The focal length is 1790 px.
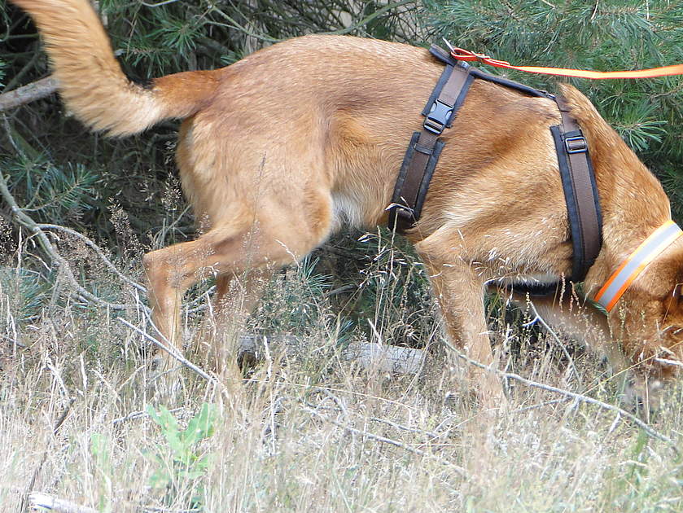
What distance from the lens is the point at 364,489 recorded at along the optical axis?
18.1ft

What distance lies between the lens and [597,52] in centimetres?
839

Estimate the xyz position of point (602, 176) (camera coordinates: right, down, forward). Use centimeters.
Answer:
(120, -37, 822)

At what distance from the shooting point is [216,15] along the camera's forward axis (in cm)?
1114

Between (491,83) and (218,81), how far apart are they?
4.36 feet

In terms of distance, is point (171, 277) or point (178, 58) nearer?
point (171, 277)

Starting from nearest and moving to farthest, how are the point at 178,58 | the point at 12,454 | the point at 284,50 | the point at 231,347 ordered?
the point at 12,454 → the point at 231,347 → the point at 284,50 → the point at 178,58

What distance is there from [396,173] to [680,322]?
1.51 meters

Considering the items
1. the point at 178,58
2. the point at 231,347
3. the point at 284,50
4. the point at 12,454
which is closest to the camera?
the point at 12,454

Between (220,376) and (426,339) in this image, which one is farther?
(426,339)

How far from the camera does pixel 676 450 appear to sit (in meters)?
5.92

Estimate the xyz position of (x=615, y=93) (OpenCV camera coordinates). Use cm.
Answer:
(134, -80, 875)

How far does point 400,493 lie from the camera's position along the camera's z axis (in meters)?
5.47

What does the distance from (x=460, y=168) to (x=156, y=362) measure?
1.68 m

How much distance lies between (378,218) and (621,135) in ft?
4.15

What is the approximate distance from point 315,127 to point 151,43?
2.69 meters

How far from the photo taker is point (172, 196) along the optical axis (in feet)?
26.9

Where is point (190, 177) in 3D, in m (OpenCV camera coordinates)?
(-0.72, -0.37, 8.51)

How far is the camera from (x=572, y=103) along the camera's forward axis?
332 inches

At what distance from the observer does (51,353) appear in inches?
303

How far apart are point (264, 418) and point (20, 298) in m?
1.66

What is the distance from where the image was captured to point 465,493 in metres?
5.37

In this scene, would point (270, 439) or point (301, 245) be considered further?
point (301, 245)
